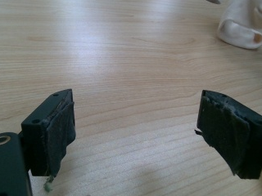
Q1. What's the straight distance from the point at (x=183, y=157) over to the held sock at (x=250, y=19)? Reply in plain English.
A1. The real-world distance between the point at (x=183, y=157) and the held sock at (x=250, y=19) is approximately 24.1 centimeters.

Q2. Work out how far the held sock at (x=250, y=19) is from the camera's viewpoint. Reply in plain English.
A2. Measured from the camera, the held sock at (x=250, y=19) is 26.2 centimeters away.

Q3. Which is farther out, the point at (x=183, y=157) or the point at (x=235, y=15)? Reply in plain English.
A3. Of the point at (x=183, y=157) and the point at (x=235, y=15), the one sitting further away is the point at (x=235, y=15).

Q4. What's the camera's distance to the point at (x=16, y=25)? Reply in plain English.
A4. The camera sees the point at (x=16, y=25) at a depth of 17.6 centimeters.

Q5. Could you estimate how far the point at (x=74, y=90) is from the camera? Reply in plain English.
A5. The point at (x=74, y=90) has a depth from the camera of 14.3 centimeters.

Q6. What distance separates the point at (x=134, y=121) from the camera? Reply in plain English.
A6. The distance from the camera to the point at (x=134, y=121) is 13.9 centimeters.

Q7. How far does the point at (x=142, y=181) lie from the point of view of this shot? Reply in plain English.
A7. The distance between the lens and the point at (x=142, y=181) is 11.1 centimeters.

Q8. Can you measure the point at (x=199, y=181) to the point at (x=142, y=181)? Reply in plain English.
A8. In the real scene, the point at (x=199, y=181) and the point at (x=142, y=181) are separated by 4.1 centimeters, point to point.

